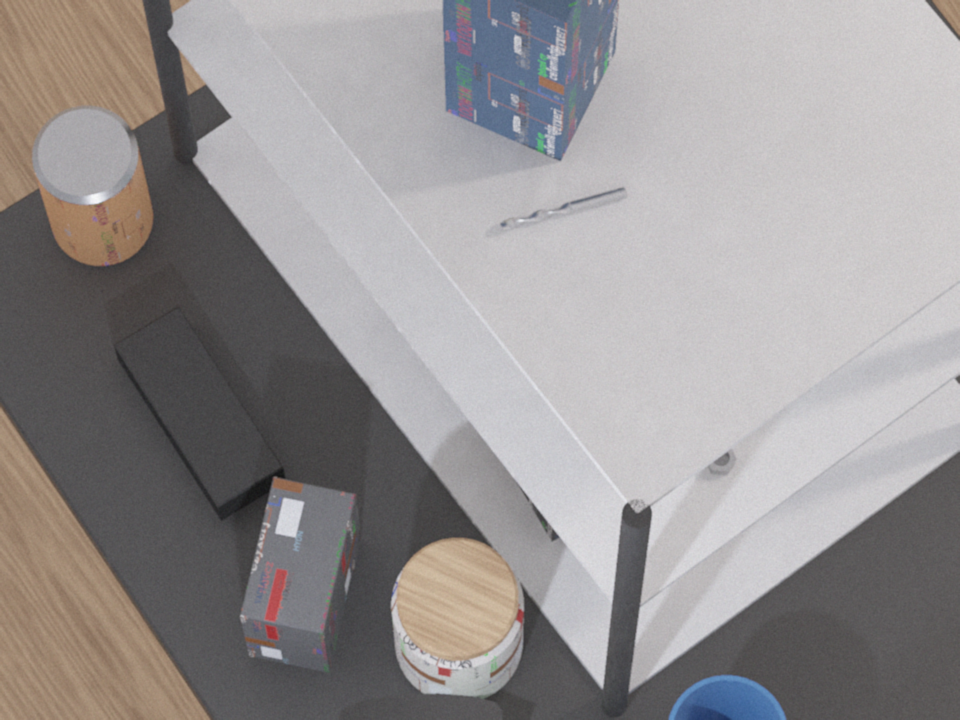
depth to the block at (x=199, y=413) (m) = 2.5
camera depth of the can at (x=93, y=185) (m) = 2.5
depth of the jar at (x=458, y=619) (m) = 2.4
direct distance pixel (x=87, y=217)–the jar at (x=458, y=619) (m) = 0.4
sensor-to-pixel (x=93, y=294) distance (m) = 2.6
